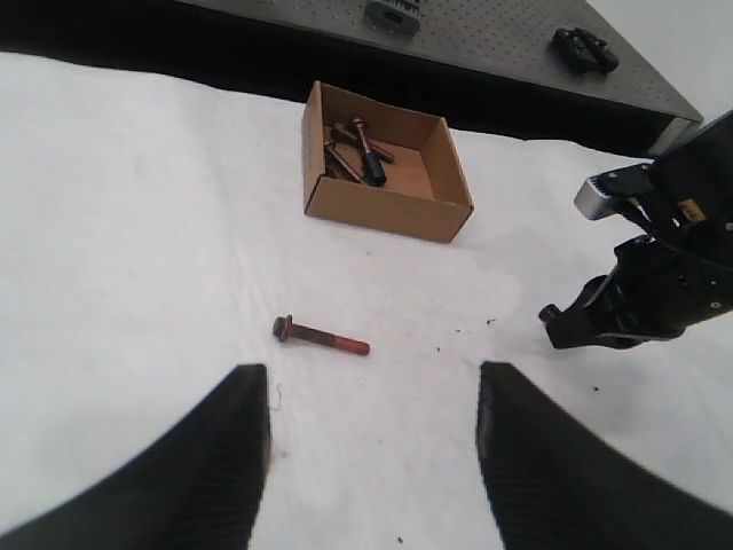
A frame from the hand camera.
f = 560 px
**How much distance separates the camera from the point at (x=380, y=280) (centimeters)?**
48.4

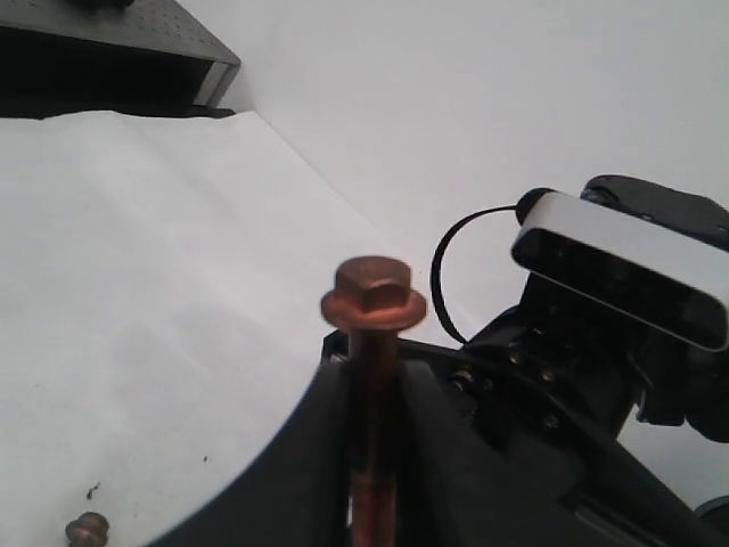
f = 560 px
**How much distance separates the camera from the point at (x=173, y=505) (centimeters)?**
31.7

